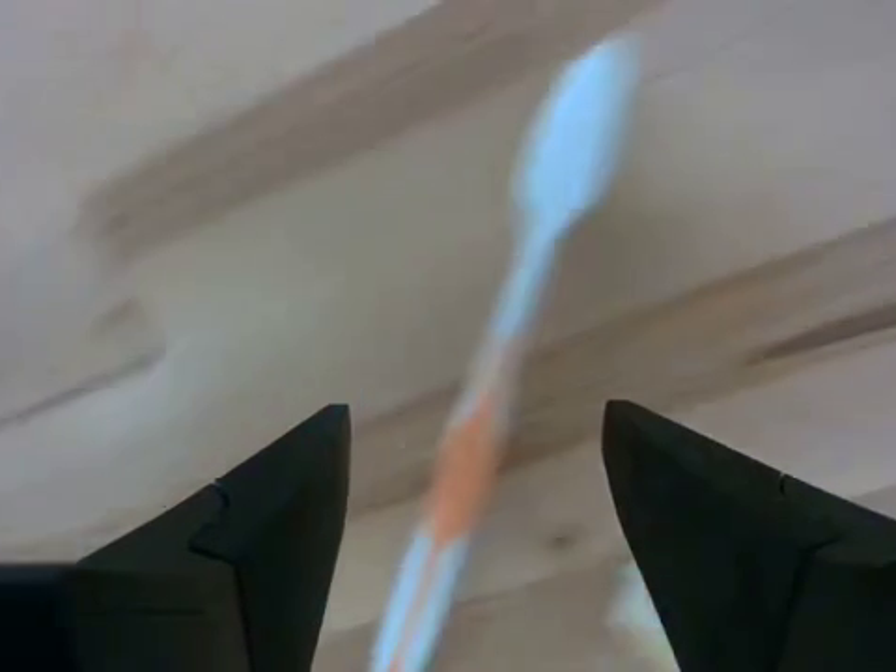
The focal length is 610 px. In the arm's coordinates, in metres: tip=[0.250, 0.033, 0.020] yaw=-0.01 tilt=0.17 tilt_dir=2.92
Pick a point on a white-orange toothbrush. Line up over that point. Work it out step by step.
White-orange toothbrush: pixel (482, 404)
Going straight down, the gripper lands at: (501, 369)
Offset right in the image ~ -0.004 m
Offset up in the image ~ -0.009 m
Image right, in the arm's axes = (cos(yaw), sin(yaw)) = (cos(-0.01), sin(-0.01)) = (1.000, -0.010)
Image up, in the arm's axes = (-sin(yaw), cos(yaw)) = (0.010, 1.000)
Move = offset right * image right + offset up * image up = -0.004 * (1.000, -0.010) + (-0.009) * (0.010, 1.000) = (-0.004, -0.009) m
New position = tip + move = (0.250, 0.033) + (-0.004, -0.009) = (0.246, 0.024) m
Length of the move = sqrt((-0.004)**2 + (-0.009)**2) = 0.010 m
Lined up before moving (within 0.02 m)? 0.010 < 0.02, so yes
